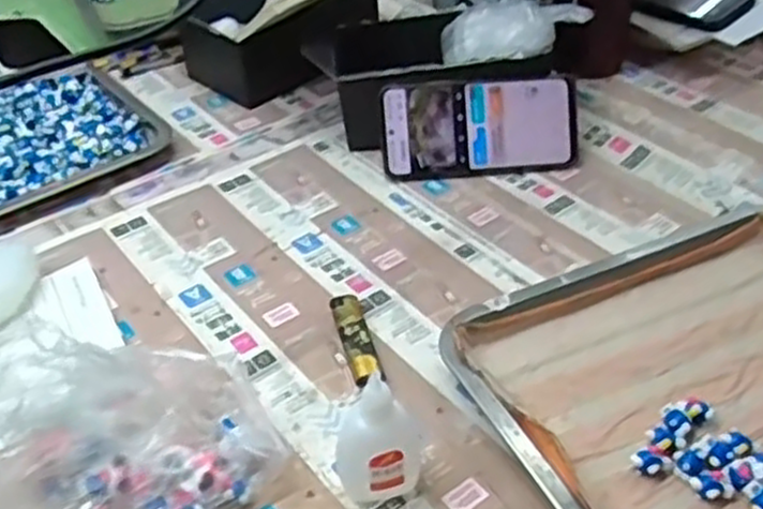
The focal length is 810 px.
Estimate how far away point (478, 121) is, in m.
0.679
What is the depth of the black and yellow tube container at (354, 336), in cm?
53.6
